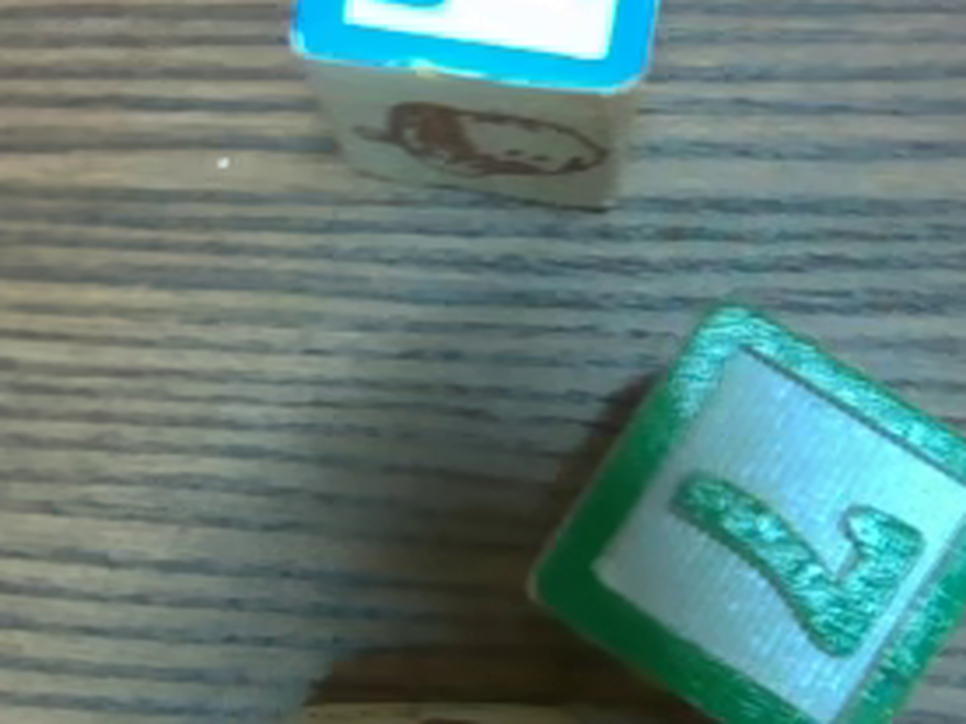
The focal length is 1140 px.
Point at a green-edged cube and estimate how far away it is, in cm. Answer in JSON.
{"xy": [782, 536], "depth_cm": 8.9}
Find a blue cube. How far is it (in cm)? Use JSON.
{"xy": [470, 36], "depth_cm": 9.4}
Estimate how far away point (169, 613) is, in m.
0.125
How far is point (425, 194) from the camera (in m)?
0.125
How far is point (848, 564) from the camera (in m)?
0.088
